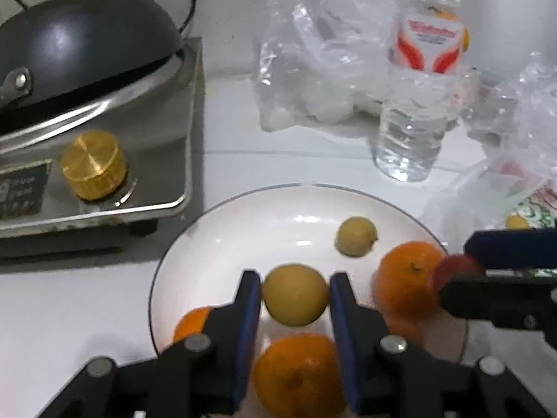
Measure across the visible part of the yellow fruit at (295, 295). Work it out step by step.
Actual span: about 2.4 cm
Edges: (295, 263), (295, 327)
Span in pixels = 327 - 263 = 64 px
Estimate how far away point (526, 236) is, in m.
0.110
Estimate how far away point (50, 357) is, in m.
0.148
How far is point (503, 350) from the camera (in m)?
0.159
